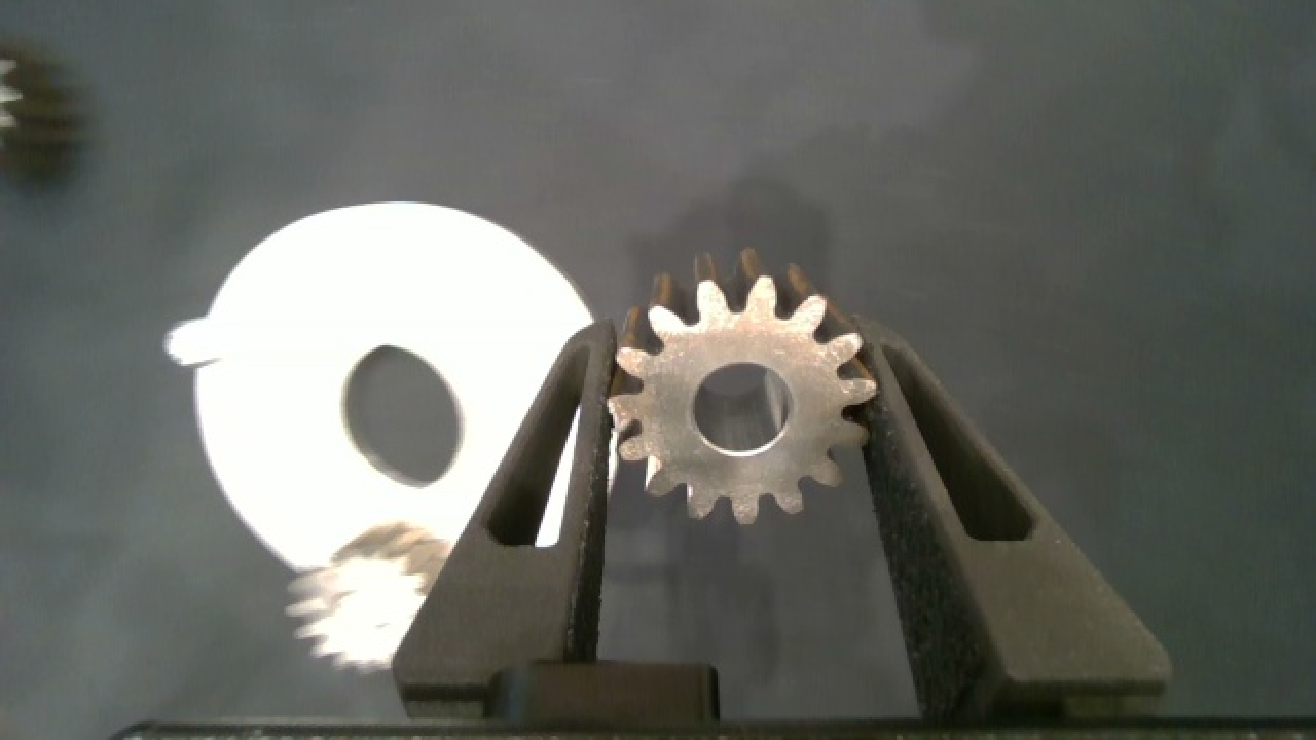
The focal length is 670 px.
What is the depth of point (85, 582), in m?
0.260
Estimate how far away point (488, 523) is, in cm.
7.9
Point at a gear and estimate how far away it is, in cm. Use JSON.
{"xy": [710, 453], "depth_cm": 10.7}
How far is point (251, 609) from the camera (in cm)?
25.2
